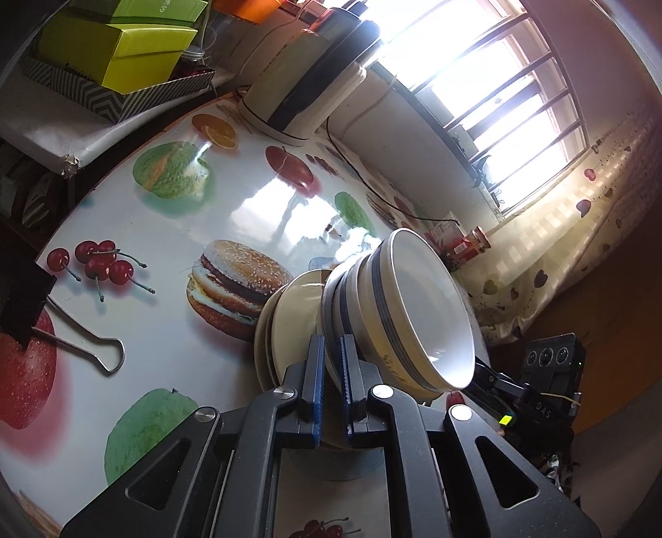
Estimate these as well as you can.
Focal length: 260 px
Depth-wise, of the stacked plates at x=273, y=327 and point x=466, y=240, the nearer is the stacked plates at x=273, y=327.
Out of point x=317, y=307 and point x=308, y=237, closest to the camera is point x=317, y=307.
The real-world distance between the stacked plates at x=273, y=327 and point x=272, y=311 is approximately 17 millimeters.
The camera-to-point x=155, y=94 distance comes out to 187 millimeters.
